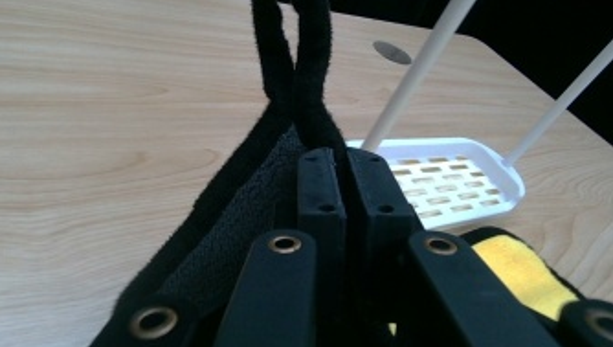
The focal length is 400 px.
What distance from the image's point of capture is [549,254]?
291 mm

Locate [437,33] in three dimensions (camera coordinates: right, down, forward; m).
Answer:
(0.053, -0.056, 0.158)

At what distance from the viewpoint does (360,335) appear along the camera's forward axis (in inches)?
3.10

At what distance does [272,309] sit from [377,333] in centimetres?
3.1

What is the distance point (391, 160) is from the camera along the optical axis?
0.278 metres

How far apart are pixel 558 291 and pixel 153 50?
1.020 feet

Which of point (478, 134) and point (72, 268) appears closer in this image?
point (72, 268)

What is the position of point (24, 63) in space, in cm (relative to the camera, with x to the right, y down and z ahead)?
(-17.2, -6.7, 23.6)

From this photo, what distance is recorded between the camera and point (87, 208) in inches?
7.30

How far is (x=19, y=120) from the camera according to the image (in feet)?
0.674

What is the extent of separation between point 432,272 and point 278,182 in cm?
4.4

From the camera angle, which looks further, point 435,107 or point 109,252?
point 435,107

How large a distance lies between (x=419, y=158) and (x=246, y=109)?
0.131 meters

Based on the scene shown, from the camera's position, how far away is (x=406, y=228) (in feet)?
0.250

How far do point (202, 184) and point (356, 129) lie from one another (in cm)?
14.3

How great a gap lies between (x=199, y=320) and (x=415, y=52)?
48.9cm

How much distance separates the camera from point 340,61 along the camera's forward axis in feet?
1.294

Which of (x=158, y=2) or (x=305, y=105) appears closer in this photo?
(x=305, y=105)

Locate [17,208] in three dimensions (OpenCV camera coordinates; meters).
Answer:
(-0.128, 0.015, 0.173)

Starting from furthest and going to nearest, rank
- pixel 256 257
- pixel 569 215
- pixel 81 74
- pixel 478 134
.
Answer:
pixel 478 134 > pixel 569 215 > pixel 81 74 > pixel 256 257

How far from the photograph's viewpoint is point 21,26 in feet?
0.847

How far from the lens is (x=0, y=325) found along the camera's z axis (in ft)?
0.465

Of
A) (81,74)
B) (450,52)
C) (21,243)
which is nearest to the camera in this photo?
(21,243)
